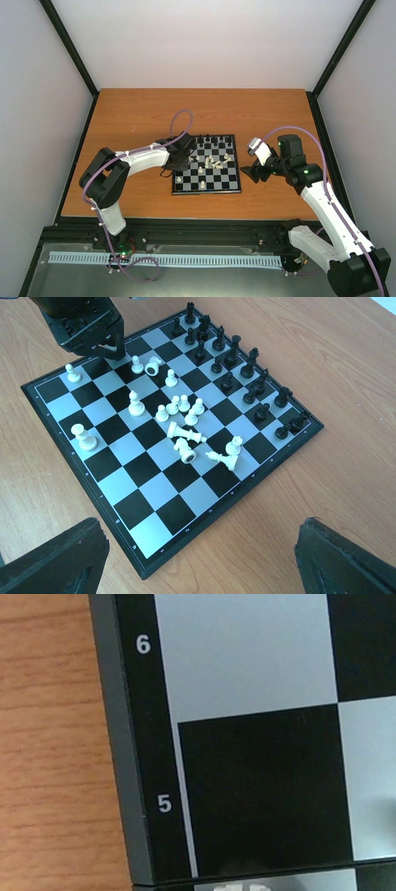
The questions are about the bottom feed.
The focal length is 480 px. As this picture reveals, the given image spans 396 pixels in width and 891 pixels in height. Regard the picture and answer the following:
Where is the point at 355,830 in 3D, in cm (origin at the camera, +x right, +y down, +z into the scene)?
(3.1, 1.8, 9.1)

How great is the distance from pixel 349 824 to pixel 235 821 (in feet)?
0.073

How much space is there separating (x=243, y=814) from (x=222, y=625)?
1.45 inches

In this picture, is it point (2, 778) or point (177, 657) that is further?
point (2, 778)

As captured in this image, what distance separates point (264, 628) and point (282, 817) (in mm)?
37

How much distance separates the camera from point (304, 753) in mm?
92

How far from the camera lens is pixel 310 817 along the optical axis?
0.302 feet

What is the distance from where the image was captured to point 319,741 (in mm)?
91

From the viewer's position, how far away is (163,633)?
94mm

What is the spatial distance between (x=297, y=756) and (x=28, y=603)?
71 millimetres

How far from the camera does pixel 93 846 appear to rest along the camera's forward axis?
0.115 m

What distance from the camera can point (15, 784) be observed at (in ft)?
0.383

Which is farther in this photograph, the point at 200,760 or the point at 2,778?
the point at 2,778

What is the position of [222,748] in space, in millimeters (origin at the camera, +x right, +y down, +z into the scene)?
(5, 1, 94)

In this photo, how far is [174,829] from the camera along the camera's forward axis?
0.315ft

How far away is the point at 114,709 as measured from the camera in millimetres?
97

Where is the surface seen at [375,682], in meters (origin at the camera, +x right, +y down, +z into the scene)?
(0.034, -0.012, 0.089)

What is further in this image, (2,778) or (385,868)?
(2,778)

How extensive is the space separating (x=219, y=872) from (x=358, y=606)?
0.059m

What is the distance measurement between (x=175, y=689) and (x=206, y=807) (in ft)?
0.079

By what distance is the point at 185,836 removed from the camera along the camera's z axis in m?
0.096
